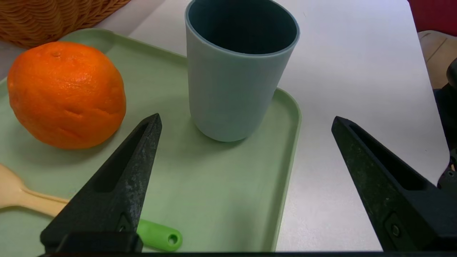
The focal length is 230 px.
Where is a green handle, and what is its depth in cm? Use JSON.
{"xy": [159, 236], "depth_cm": 15.6}
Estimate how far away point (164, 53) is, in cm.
26.2
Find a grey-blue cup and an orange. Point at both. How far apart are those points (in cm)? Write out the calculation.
Grey-blue cup: pixel (235, 79), depth: about 14.0 cm
Orange: pixel (67, 94), depth: about 14.2 cm
Gap in the image plane: about 10.5 cm
Depth gap = 14.2 - 14.0 = 0.2 cm
Distance = sqrt(gap in the image plane^2 + depth gap^2) = sqrt(10.5^2 + 0.2^2) = 10.5 cm
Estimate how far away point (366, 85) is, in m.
0.288
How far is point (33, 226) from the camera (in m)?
0.156
